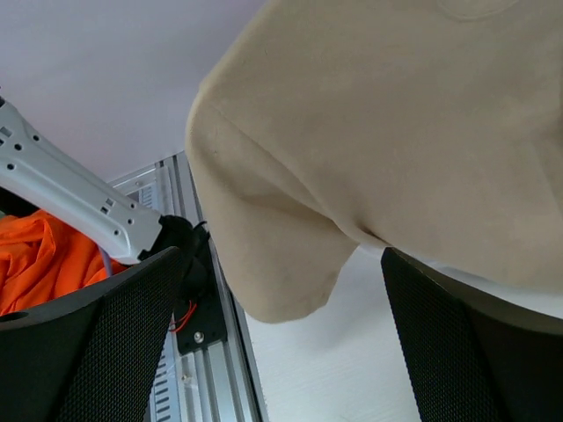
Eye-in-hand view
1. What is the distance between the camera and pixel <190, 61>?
About 57.7 centimeters
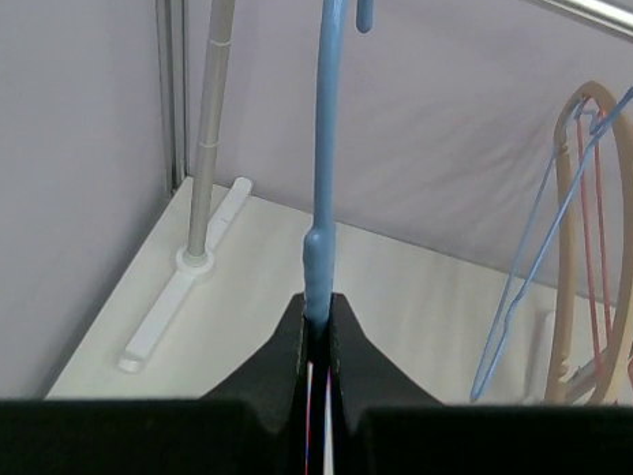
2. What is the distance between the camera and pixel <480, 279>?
About 86.9 centimeters
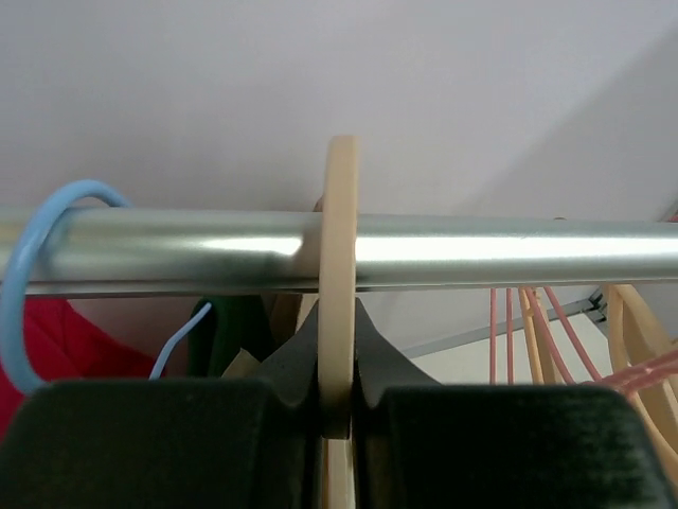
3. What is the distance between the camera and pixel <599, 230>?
About 12.3 centimeters
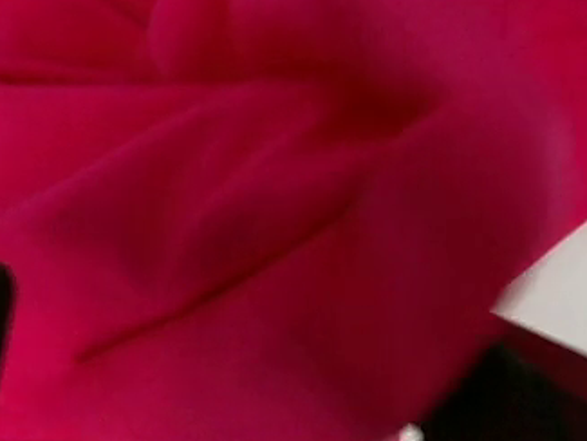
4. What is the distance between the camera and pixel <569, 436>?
About 8.5 centimeters
